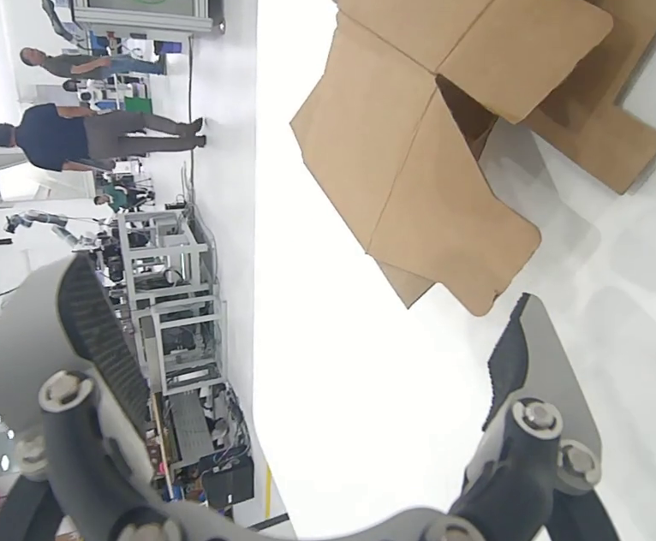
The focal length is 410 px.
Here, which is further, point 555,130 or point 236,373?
point 236,373

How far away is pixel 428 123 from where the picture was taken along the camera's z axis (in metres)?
0.15

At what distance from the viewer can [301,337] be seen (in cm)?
39.5

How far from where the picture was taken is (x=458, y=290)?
0.15 metres

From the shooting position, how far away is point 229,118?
276.5 cm

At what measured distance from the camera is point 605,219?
0.14m

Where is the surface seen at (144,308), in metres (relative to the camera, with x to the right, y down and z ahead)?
(-1.821, 0.378, 3.931)

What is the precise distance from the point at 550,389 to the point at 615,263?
66mm

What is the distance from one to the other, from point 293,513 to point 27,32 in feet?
21.95

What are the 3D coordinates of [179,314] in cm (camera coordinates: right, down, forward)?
(-151.8, 45.1, 408.7)

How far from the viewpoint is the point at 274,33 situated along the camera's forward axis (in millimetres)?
360

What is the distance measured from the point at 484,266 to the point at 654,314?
0.05 m

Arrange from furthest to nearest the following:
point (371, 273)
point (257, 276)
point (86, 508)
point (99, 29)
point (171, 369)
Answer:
point (171, 369) > point (99, 29) > point (257, 276) > point (371, 273) > point (86, 508)

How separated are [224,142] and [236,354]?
1787 millimetres

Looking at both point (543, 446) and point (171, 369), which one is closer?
point (543, 446)

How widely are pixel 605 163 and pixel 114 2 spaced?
305.0cm

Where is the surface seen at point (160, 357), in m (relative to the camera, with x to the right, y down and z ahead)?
(-1.463, 0.761, 3.470)

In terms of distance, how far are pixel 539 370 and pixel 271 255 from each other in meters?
0.36

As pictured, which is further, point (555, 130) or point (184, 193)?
point (184, 193)

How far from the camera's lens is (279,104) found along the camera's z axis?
0.37 m

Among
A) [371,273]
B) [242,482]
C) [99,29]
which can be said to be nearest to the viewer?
[371,273]

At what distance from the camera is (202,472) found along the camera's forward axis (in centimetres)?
348.9

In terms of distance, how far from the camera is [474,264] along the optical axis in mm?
142
